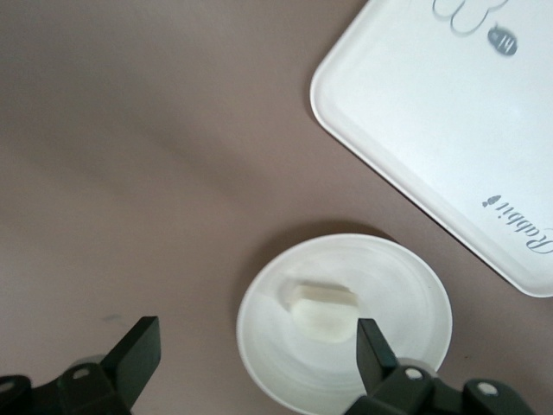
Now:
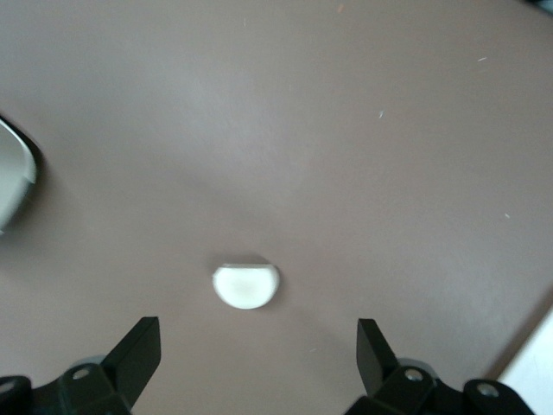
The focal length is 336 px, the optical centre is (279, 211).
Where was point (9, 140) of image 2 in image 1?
out of view
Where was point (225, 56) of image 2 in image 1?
out of view
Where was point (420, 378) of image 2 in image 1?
on the gripper
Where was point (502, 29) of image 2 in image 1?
out of view
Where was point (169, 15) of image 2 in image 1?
out of view
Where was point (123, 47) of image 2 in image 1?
out of view
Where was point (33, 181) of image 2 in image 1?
out of view
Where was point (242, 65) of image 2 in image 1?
out of view
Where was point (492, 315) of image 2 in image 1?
out of view
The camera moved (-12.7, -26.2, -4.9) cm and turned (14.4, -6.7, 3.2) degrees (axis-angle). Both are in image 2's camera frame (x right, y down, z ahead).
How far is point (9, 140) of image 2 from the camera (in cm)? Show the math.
In image 1: out of view, so can't triangulate
Depth by eye: about 36.9 cm
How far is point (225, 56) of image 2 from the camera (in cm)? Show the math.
In image 1: out of view, so can't triangulate
Depth by eye: about 36.0 cm
